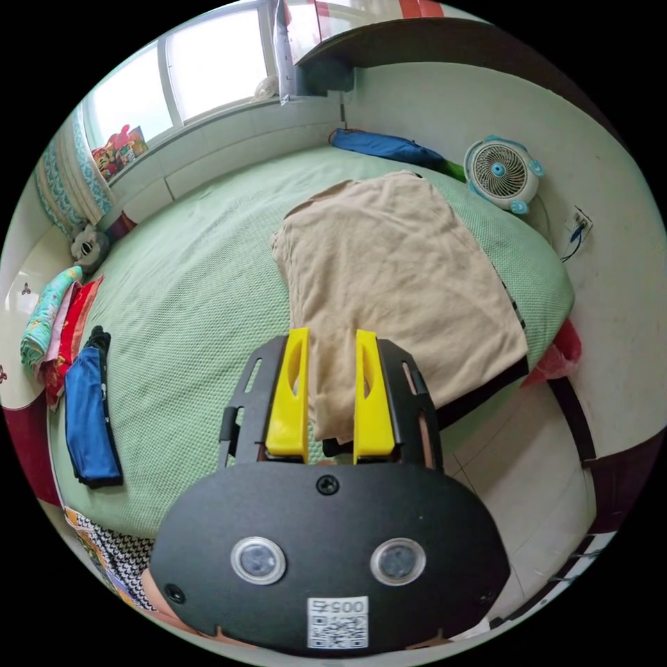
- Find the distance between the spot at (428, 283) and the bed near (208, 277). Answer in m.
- Estimated: 0.467 m.
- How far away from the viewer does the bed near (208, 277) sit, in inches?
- It's about 15.8 in away.
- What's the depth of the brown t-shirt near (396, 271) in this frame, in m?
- 0.219 m from the camera.
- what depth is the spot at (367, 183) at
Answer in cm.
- Close to 29.1 cm.
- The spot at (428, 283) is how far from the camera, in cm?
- Close to 20.9 cm.
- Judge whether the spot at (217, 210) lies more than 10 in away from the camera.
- Yes
